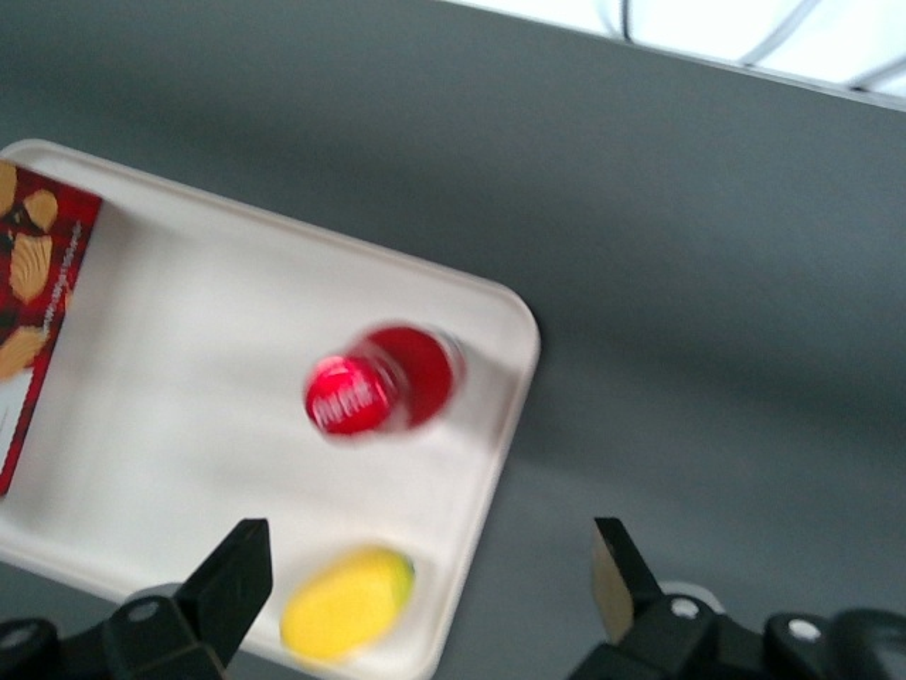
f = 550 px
In top-left-origin pixel coordinates, would checking whether the y of the bottle at (398,376) exceeds the y of the yellow fruit at (354,601) return true?
Answer: no
If a curtain were drawn across the photo starting from the left edge, would the tray at (171,432) be hidden before the centre is?
Answer: yes
